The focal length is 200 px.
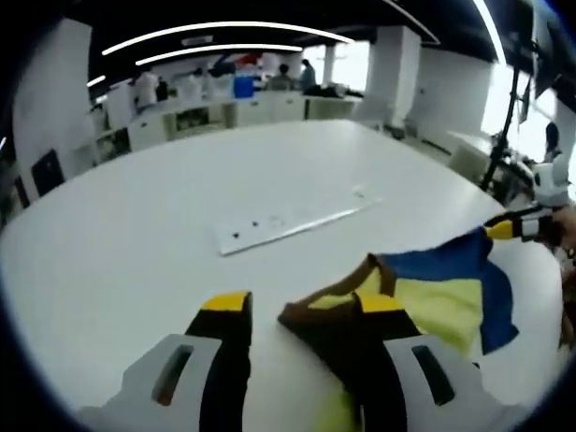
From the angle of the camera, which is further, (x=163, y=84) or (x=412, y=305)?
(x=163, y=84)

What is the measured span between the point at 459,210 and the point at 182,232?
0.554 metres

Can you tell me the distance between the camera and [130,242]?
0.244 meters

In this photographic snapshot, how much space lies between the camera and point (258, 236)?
271 millimetres

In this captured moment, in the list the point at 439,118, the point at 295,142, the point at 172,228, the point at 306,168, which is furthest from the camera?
the point at 439,118

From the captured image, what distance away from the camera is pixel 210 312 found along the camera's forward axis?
8.4 cm

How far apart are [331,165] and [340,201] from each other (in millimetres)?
149

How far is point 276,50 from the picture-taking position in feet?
14.485

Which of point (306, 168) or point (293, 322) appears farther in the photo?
point (306, 168)

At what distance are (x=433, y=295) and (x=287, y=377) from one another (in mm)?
189

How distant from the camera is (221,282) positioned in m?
0.211

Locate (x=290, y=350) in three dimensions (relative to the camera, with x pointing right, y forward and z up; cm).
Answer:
(0.0, 15.5, -12.5)

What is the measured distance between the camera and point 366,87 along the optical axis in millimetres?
3603

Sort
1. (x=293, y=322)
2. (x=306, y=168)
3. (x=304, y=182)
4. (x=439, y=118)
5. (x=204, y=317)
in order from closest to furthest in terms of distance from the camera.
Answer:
(x=204, y=317) < (x=293, y=322) < (x=304, y=182) < (x=306, y=168) < (x=439, y=118)

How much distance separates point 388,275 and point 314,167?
304 millimetres

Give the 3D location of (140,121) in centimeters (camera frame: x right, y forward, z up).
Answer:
(-140.7, 132.5, 86.5)

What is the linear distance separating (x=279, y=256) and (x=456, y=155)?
207.2 centimetres

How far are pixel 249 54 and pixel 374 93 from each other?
3807mm

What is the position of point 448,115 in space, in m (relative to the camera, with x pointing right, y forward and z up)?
(3.349, 2.750, 2.106)

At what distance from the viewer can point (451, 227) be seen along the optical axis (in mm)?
286

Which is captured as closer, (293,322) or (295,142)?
(293,322)

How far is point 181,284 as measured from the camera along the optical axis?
0.203 metres

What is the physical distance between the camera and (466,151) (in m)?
1.204
